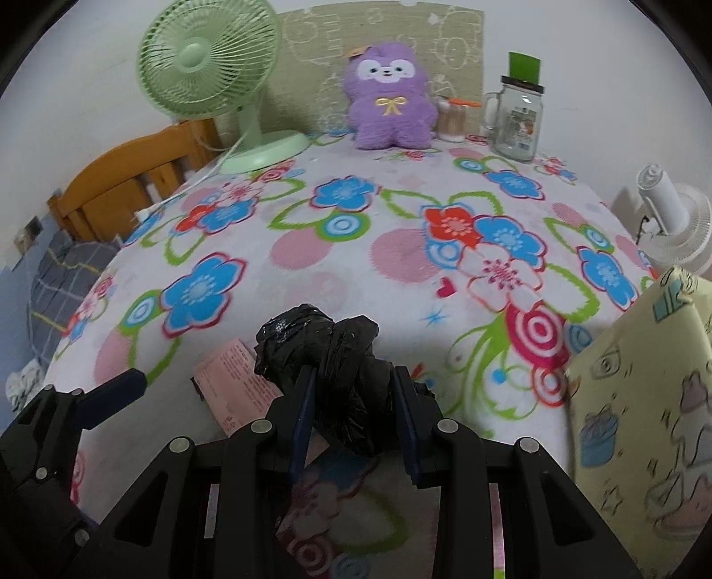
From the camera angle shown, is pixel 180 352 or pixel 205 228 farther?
pixel 205 228

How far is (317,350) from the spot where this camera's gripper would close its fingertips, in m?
0.02

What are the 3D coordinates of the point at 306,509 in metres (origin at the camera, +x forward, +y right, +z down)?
(0.103, -0.023, 0.097)

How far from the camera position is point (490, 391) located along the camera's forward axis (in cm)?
13.3

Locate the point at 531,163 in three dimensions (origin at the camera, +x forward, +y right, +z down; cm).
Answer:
(34.2, 29.6, -23.6)

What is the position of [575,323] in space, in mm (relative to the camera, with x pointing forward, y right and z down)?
(151, 161, 13)

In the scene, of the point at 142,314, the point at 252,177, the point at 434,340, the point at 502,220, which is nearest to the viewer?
the point at 434,340

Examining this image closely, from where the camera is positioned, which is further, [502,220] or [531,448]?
[502,220]

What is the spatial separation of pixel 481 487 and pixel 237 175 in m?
0.46

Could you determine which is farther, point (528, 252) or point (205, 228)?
point (205, 228)

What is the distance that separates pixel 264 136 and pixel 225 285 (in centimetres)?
38.4

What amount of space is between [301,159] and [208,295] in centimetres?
28.0

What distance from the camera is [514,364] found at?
14.1cm

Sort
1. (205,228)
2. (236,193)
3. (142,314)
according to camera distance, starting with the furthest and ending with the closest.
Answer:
(236,193) → (205,228) → (142,314)

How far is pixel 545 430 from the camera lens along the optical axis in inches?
4.42

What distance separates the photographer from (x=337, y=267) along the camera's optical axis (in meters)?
0.21

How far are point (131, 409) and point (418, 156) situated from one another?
17.23 inches

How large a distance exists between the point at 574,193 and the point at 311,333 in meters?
0.41

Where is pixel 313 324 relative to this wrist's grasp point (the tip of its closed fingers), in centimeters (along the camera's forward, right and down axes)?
(1.0, -2.2, -2.7)

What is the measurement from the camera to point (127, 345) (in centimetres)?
17.4

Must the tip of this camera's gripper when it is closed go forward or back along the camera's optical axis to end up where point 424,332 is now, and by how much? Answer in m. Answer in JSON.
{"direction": "forward", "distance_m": 0.033}

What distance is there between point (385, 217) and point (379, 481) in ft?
0.70

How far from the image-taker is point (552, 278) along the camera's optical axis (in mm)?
180

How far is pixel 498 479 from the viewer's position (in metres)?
0.06

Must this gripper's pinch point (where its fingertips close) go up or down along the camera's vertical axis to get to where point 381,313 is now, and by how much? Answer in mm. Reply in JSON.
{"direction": "up", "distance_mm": 31}

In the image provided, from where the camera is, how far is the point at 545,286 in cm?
17.5

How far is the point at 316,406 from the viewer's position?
4.57 inches
